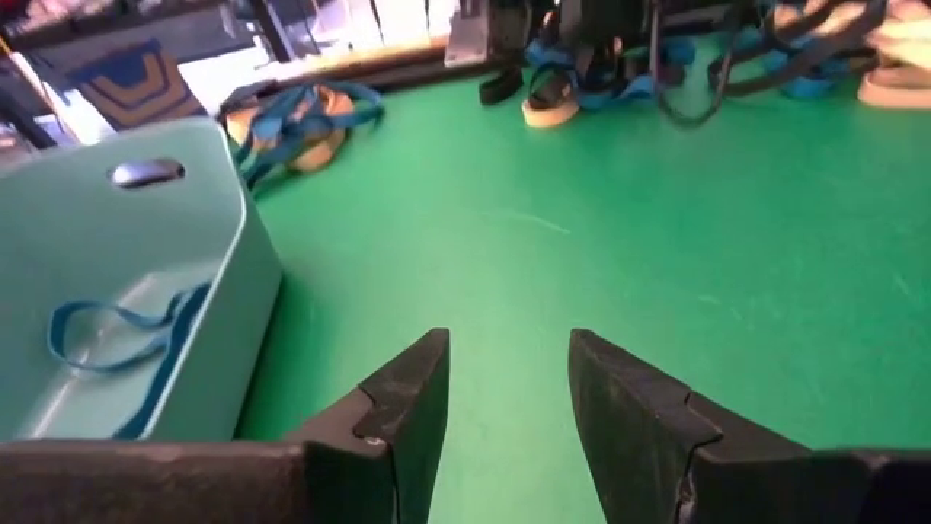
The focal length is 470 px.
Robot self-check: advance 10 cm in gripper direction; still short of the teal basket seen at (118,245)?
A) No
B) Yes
B)
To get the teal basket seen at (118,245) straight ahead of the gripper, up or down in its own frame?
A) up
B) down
B)
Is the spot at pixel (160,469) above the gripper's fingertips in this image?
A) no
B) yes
A)
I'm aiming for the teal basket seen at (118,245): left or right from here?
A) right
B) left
B)
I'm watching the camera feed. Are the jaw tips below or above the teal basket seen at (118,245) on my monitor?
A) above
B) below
B)
